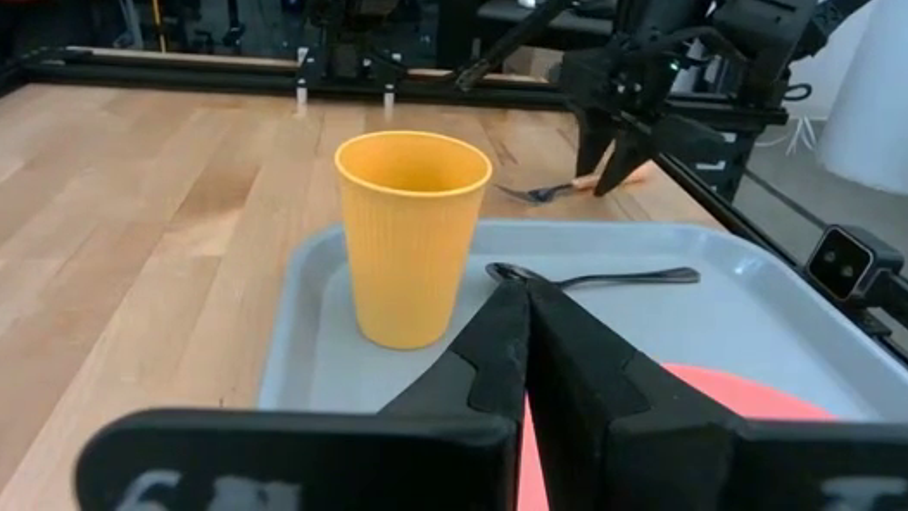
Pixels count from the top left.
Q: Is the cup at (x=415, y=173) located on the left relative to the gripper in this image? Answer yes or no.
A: Yes
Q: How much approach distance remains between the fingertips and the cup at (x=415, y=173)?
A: About 21.7 cm
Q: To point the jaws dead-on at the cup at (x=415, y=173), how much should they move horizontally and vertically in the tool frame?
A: Left: 4.4 cm, down: 3.9 cm
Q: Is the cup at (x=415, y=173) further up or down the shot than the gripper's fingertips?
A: Up
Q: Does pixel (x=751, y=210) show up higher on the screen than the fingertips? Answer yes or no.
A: Yes
